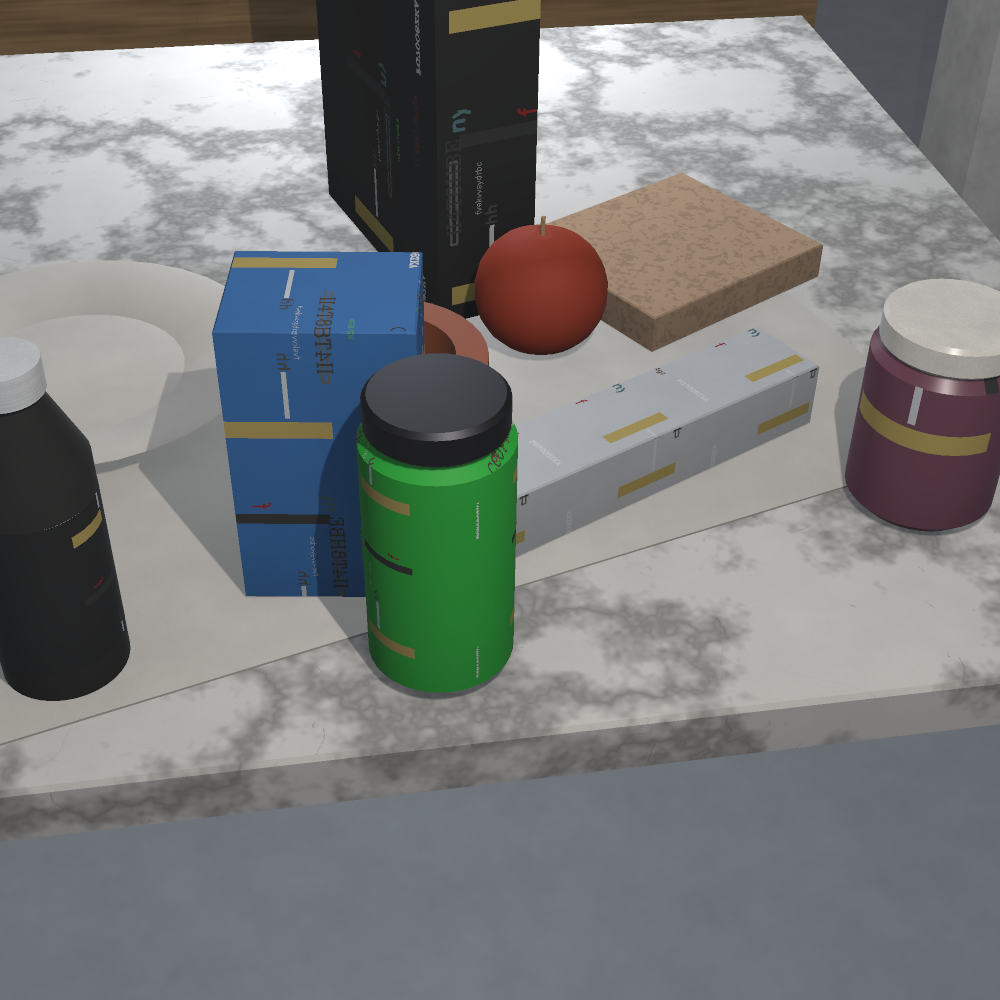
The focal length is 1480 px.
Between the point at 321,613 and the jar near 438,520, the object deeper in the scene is the point at 321,613.
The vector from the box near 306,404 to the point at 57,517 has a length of 10 centimetres.
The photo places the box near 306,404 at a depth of 58 centimetres.
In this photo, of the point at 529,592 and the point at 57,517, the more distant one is the point at 529,592.
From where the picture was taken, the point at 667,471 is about 70 centimetres away.
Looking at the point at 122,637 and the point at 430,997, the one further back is the point at 430,997.
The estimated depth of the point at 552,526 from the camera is 67 centimetres.
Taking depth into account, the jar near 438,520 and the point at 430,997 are 104 centimetres apart.
